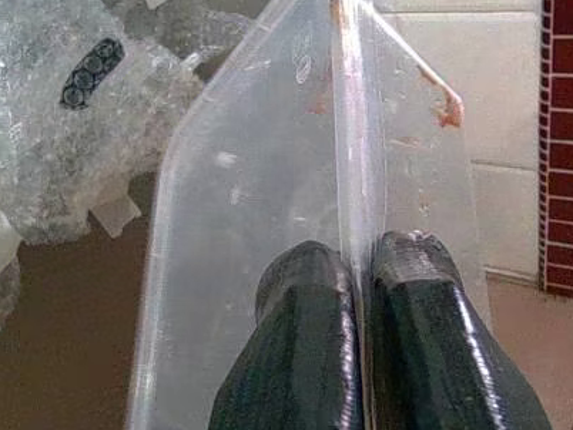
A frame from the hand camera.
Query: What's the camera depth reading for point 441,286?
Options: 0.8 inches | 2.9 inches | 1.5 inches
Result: 2.9 inches
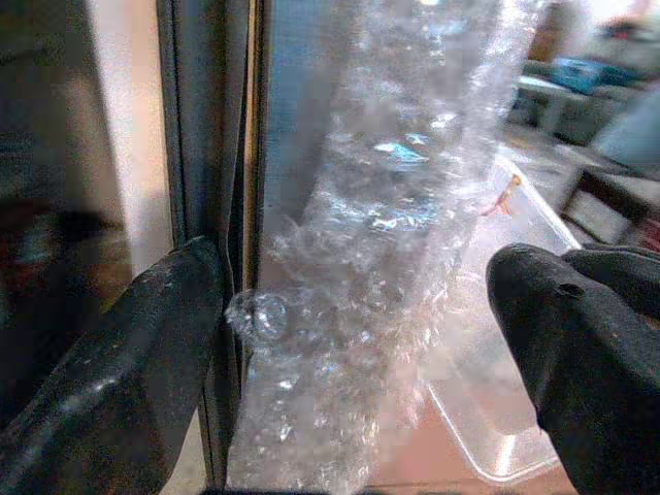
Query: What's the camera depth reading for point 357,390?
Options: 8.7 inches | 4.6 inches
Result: 4.6 inches
